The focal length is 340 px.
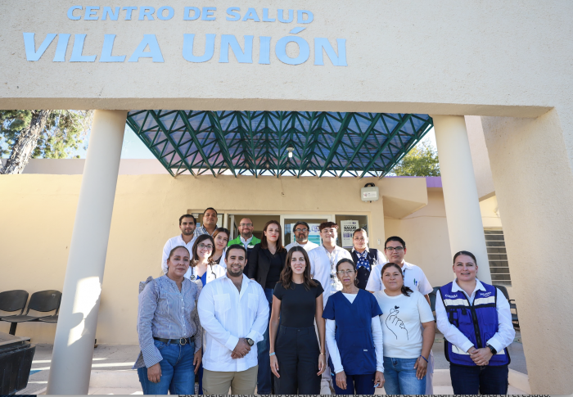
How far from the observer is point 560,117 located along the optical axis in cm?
329

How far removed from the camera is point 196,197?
8203 millimetres

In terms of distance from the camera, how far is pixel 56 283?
294 inches

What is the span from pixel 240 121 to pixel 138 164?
8911mm

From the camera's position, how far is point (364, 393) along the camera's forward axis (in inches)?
105

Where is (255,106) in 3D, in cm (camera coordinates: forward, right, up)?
(344, -31, 92)

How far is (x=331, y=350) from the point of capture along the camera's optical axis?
2.73 metres

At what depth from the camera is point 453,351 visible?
2.73m

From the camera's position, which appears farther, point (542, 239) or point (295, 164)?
point (295, 164)

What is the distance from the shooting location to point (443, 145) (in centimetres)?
382

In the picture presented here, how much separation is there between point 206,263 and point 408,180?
6.69m

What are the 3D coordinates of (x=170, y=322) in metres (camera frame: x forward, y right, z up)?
(2.67, -0.90, -0.96)

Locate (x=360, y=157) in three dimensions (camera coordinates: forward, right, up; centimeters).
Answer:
(798, 172, 95)

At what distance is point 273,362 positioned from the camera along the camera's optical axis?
2.79 metres

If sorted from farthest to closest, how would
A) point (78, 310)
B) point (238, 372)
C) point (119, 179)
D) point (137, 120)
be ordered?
point (119, 179) → point (137, 120) → point (78, 310) → point (238, 372)

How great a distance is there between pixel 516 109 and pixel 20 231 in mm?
9302

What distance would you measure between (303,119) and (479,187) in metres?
4.57

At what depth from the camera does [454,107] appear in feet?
11.3

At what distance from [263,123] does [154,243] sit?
12.4 feet

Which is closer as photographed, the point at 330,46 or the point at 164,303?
the point at 164,303

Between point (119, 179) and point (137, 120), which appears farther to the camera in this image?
point (119, 179)

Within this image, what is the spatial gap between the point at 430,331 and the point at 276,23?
326cm

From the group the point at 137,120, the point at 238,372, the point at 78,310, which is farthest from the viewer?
the point at 137,120
